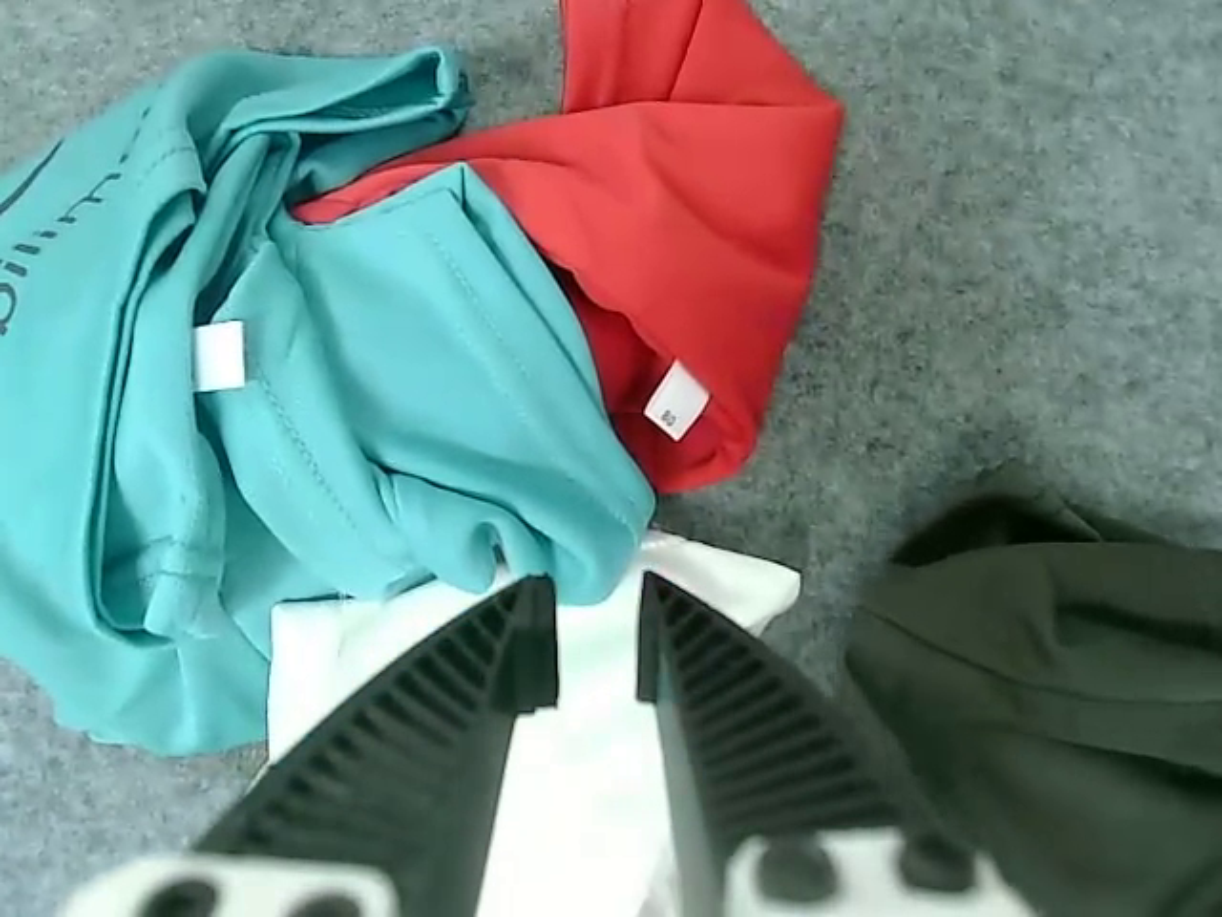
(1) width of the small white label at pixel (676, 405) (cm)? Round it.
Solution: 1
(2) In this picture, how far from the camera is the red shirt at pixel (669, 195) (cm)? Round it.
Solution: 17
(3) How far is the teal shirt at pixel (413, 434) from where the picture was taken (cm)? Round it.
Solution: 17
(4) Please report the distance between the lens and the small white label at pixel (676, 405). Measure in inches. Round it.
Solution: 7
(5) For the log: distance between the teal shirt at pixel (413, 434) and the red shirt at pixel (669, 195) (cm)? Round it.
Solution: 7
